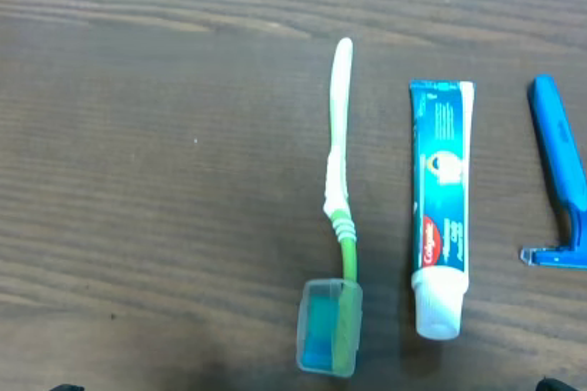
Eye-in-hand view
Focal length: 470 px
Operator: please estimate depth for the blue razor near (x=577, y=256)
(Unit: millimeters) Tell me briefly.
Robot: The depth of the blue razor near (x=577, y=256) is 193 mm.
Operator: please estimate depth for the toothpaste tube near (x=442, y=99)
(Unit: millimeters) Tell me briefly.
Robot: The depth of the toothpaste tube near (x=442, y=99) is 233 mm.
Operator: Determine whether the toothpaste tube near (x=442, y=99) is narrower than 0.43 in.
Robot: No
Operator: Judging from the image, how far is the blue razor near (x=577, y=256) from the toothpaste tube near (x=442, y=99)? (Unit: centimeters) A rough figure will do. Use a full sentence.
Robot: The segment joining the blue razor near (x=577, y=256) and the toothpaste tube near (x=442, y=99) has a length of 10 cm.
